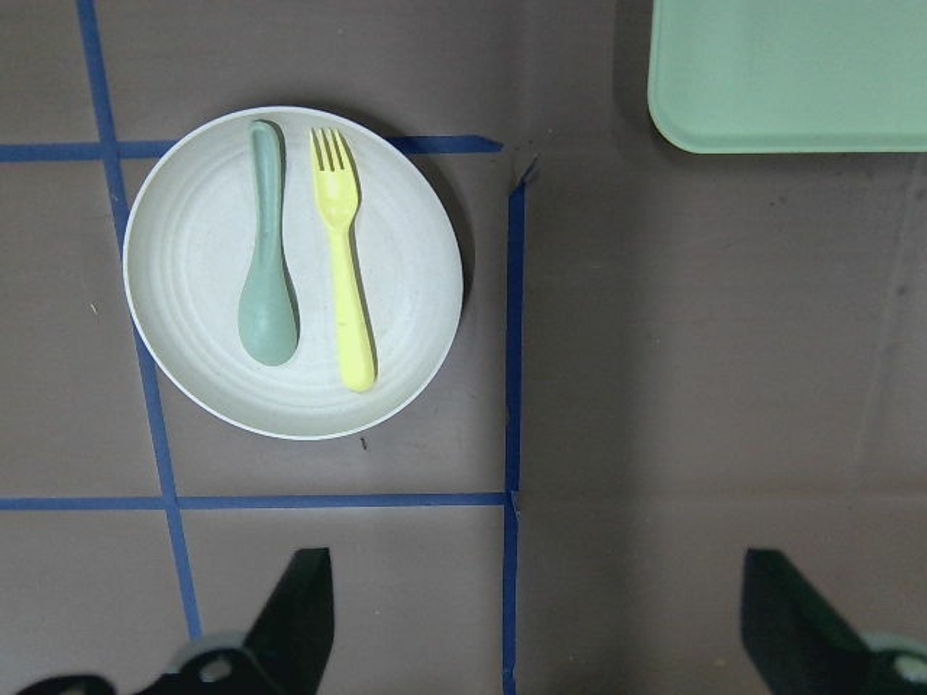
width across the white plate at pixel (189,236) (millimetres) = 199
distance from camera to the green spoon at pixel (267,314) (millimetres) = 420
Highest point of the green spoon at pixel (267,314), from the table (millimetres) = 16
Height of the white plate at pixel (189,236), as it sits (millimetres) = 20
